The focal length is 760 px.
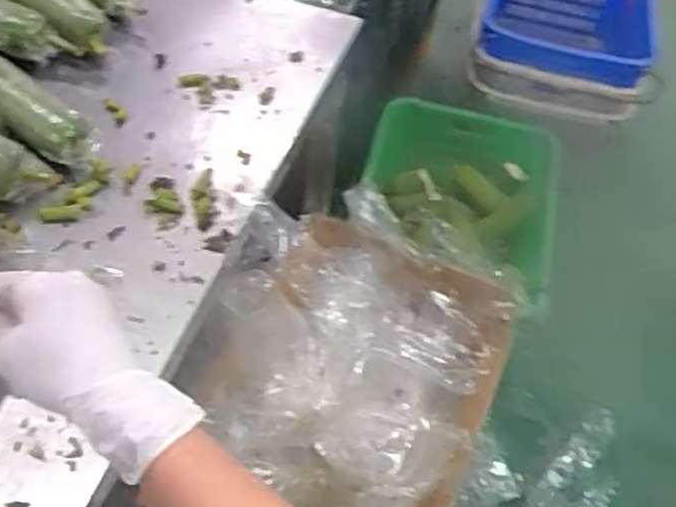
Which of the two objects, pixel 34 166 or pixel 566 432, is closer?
pixel 34 166

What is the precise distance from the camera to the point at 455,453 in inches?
38.14

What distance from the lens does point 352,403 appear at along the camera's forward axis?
0.939m

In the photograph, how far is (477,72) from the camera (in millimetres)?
1870

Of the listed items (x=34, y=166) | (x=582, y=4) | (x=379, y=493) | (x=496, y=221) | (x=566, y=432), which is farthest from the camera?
(x=582, y=4)

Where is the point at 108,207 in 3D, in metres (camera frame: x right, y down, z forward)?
(-0.250, -0.050, 0.829)

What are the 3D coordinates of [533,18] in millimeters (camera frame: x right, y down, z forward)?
(592, -711, 2299)

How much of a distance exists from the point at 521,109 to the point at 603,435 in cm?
82.3

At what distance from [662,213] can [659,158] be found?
9.11 inches

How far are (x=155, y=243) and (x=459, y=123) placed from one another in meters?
1.206

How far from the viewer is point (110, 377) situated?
0.407 metres

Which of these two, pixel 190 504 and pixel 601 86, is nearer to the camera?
pixel 190 504

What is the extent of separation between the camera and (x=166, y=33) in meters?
1.061

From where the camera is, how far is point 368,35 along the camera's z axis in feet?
5.251

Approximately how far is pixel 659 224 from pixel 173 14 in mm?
1537

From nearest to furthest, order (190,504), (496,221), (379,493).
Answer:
(190,504), (379,493), (496,221)

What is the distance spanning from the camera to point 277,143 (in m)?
0.910

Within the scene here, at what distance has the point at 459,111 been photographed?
1.865 meters

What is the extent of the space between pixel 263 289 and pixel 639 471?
3.565ft

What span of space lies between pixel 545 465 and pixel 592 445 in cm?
14.7

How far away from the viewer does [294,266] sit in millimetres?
854

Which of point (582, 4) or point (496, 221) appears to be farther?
point (582, 4)

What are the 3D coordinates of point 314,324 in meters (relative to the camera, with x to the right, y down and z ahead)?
(-0.030, 0.091, 0.983)
